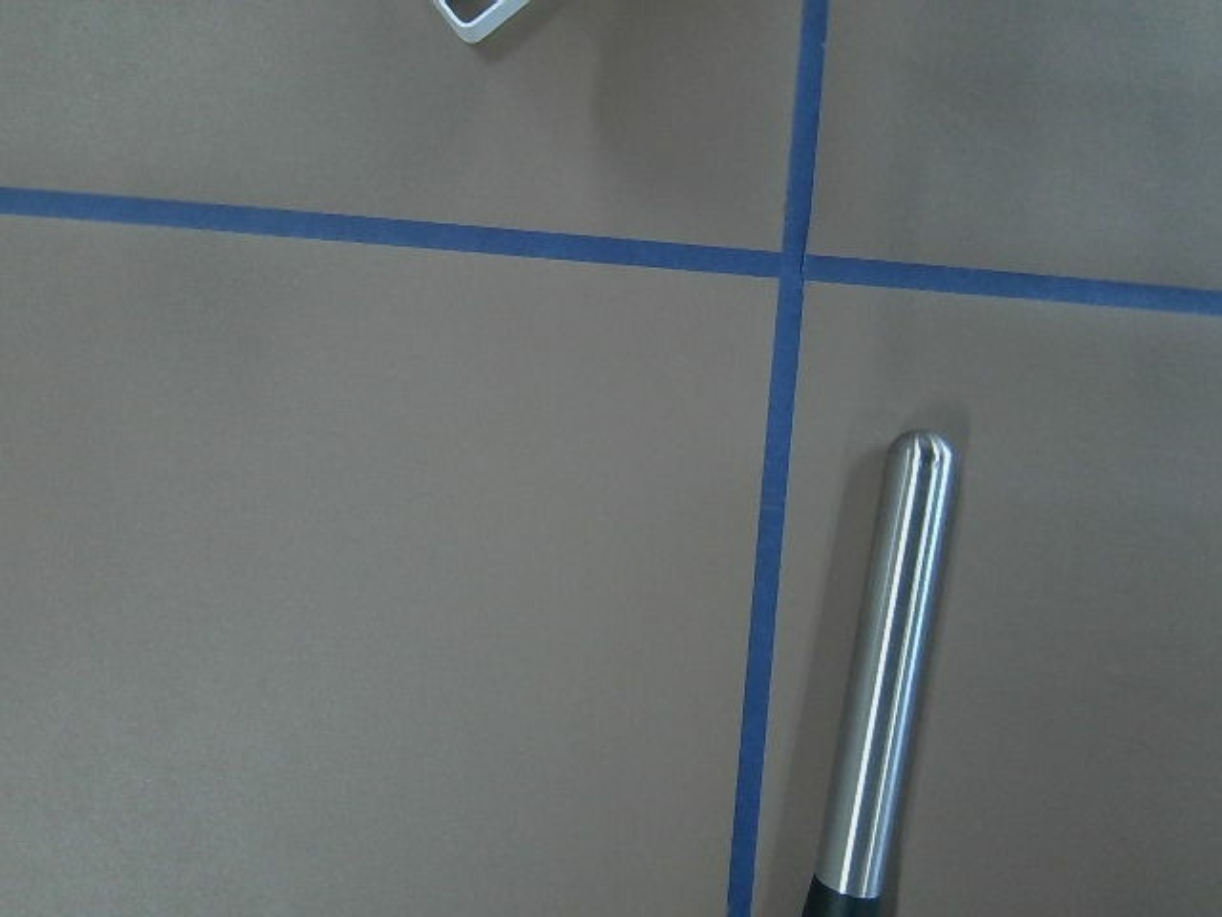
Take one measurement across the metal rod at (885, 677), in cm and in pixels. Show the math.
True size ≈ 2.5 cm
Edge pixels: (852, 672), (920, 684)
Apparent size = √((920 - 852)² + (684 - 672)²) = 69 px
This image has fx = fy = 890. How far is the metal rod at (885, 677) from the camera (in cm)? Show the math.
Depth = focal length × true size / apparent size = 890 × 2.5 / 69 = 32.2 cm
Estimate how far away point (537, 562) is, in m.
0.34
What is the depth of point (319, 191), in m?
0.33
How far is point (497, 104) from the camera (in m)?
0.33
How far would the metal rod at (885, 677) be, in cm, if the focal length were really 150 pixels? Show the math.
Depth = focal length × true size / apparent size = 150 × 2.5 / 69 = 5.4 cm
